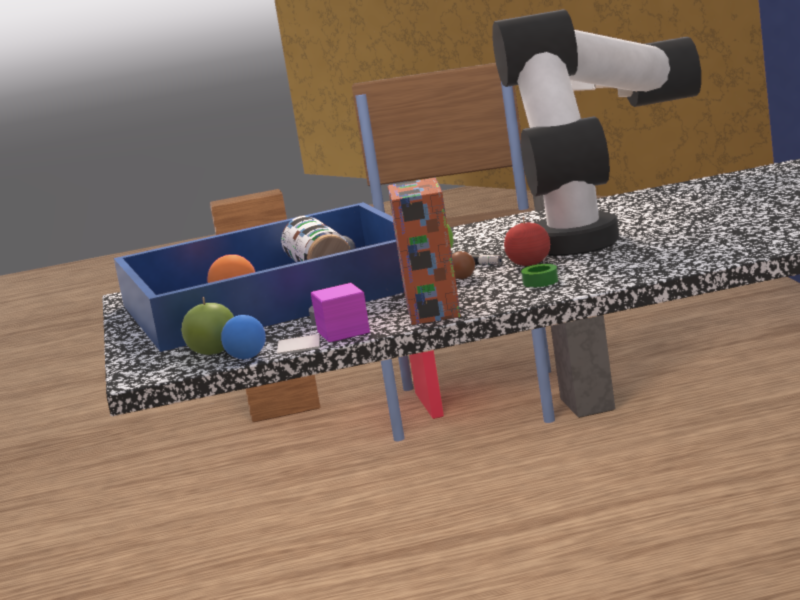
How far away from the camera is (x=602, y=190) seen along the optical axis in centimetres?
628.0

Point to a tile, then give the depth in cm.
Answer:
[298,344], 206.5 cm

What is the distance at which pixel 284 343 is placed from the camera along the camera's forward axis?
208.0cm

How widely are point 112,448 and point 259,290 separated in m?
2.230

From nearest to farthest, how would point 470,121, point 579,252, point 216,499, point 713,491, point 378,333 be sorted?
point 378,333
point 579,252
point 713,491
point 216,499
point 470,121

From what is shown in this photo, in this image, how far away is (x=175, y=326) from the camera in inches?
84.38

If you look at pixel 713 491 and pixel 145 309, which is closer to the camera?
pixel 145 309

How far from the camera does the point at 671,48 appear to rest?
259.8 centimetres

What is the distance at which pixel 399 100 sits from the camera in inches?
163.64

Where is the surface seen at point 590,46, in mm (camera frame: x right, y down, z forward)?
(291, -387, 2431)

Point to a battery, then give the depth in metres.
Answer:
(487, 259), 2.308 metres

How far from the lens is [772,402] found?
385.8 centimetres

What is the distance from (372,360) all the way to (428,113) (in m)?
2.189

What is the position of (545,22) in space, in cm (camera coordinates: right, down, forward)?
(21.5, -40.9, 235.0)

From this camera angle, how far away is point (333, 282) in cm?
220.4

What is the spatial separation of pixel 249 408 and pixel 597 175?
7.208ft

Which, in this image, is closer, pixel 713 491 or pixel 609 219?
pixel 609 219

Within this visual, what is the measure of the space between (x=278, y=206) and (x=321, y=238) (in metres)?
1.895

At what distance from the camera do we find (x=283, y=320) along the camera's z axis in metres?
2.191
